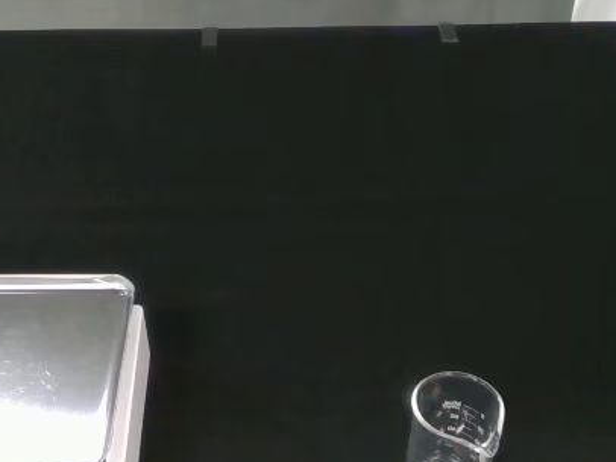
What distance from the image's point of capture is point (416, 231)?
77.9 cm

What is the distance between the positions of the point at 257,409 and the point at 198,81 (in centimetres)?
43.5

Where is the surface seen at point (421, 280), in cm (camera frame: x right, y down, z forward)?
(8.9, 3.9, 73.2)

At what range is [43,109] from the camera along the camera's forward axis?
0.901 meters

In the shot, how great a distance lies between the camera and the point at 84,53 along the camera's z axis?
0.988m

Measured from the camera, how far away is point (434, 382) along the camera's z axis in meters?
0.559

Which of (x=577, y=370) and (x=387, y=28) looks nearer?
(x=577, y=370)

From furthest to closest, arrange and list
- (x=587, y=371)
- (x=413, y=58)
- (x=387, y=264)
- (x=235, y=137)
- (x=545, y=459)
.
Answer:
1. (x=413, y=58)
2. (x=235, y=137)
3. (x=387, y=264)
4. (x=587, y=371)
5. (x=545, y=459)

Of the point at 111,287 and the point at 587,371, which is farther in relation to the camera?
the point at 587,371

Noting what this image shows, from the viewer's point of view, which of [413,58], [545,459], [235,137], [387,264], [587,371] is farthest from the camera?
[413,58]

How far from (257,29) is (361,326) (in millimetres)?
475

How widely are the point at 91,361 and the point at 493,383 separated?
0.914ft

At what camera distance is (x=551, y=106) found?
0.936 m

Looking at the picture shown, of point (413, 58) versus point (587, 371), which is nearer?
point (587, 371)

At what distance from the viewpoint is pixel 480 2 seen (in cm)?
108.0

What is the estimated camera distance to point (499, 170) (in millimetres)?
849

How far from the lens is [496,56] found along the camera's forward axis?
1.010m

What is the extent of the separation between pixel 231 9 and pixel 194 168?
0.300 meters

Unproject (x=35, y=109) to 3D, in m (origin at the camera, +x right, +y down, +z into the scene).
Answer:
(-0.266, -0.119, 0.900)

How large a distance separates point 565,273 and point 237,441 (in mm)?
305

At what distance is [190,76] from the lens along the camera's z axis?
0.959m

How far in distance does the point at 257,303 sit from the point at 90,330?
159 millimetres

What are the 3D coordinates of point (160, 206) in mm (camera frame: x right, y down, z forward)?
(-127, -21, 791)
